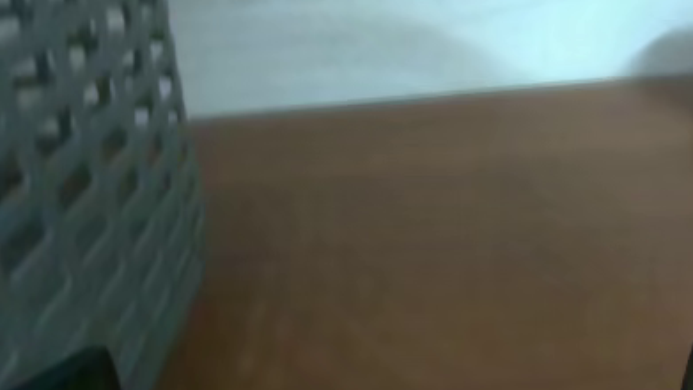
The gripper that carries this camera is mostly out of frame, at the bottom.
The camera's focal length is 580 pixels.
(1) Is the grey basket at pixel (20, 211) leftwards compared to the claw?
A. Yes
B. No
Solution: A.
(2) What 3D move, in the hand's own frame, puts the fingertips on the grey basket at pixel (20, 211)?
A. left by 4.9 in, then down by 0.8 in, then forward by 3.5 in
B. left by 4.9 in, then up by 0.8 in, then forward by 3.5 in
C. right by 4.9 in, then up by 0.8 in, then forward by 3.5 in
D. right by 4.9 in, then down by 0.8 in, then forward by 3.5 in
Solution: A.
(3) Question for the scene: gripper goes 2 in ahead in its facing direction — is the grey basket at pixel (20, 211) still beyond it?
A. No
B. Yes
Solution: B.
